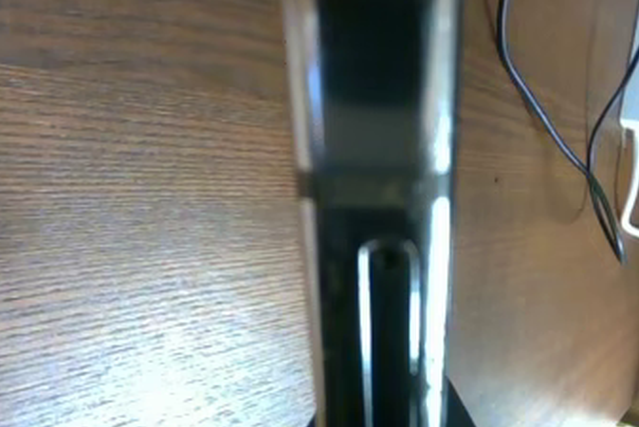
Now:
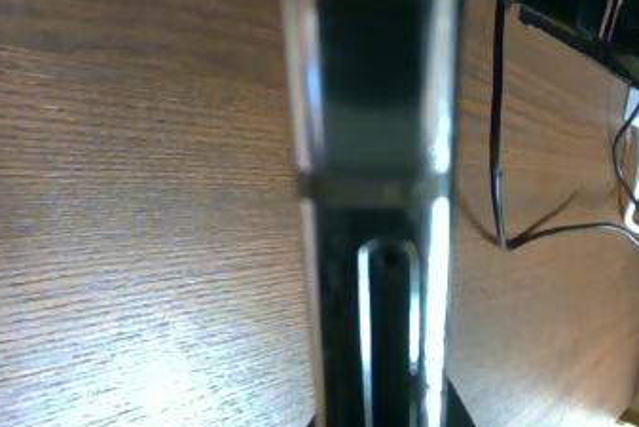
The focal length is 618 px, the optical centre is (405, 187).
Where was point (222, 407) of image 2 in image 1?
[219, 417]
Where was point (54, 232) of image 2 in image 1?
[47, 247]
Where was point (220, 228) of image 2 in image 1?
[214, 240]
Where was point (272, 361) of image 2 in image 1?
[268, 370]
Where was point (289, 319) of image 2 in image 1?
[284, 329]
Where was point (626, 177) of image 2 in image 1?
[622, 180]
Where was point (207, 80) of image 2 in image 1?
[199, 93]
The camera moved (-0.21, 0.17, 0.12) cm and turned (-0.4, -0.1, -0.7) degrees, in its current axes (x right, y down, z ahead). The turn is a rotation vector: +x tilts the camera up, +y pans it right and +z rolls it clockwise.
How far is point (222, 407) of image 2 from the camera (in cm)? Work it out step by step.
In image 1: (219, 417)
Lens distortion: small
With the camera's turn undone = (219, 417) rotated by (0.4, 0.1, 0.7) degrees = (218, 410)
Parallax in x = 218 - 222 = -4 px, too small to triangulate
Depth by eye: about 21.8 cm
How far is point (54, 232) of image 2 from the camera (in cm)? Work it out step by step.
In image 1: (47, 247)
Lens distortion: small
With the camera's turn undone = (47, 247) rotated by (0.4, 0.1, 0.7) degrees = (48, 238)
Parallax in x = 48 - 54 = -6 px, too small to triangulate
Depth by eye: about 15.7 cm
